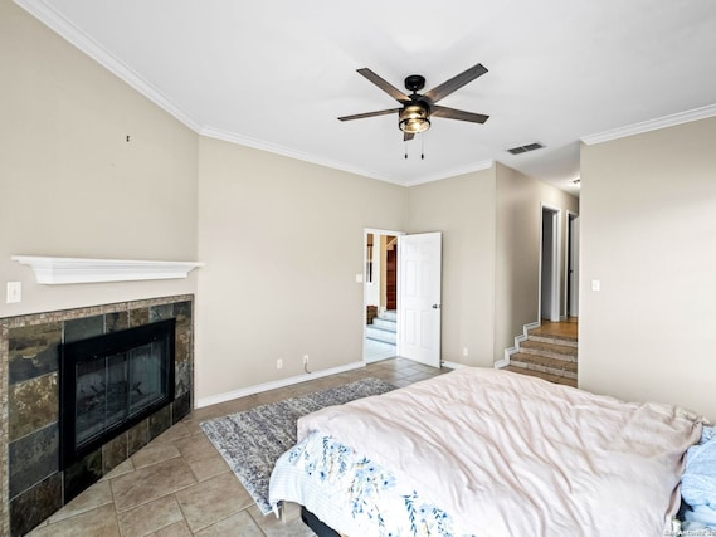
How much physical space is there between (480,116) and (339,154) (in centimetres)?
222

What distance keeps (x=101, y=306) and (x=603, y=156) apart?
4.79 m

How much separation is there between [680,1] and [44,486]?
4517mm

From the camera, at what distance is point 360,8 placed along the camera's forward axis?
1894 mm

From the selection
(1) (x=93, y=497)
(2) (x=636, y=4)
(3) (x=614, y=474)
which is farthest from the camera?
(1) (x=93, y=497)

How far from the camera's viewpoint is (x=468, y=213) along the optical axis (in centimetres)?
469

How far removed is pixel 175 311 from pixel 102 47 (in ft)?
6.85

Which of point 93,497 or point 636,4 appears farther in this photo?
point 93,497

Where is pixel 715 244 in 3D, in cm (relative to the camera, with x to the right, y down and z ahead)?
(316, -21, 285)

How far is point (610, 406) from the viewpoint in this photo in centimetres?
197

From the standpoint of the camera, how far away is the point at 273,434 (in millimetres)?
2965

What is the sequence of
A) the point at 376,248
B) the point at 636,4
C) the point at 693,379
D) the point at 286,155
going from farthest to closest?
the point at 376,248
the point at 286,155
the point at 693,379
the point at 636,4

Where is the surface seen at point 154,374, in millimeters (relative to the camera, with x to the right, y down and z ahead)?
(-1803, 935, 3025)

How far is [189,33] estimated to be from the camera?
2157 millimetres

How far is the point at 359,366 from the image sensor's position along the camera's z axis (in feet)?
16.1

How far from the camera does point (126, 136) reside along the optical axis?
104 inches

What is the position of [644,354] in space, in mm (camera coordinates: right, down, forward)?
(2829, 840, 3199)

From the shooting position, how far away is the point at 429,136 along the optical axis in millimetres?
3673

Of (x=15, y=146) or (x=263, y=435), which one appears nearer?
(x=15, y=146)

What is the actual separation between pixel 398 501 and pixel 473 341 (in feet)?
11.8

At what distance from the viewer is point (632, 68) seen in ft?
7.72

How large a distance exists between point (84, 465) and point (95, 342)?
803 millimetres

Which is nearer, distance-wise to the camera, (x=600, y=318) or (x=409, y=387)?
(x=409, y=387)
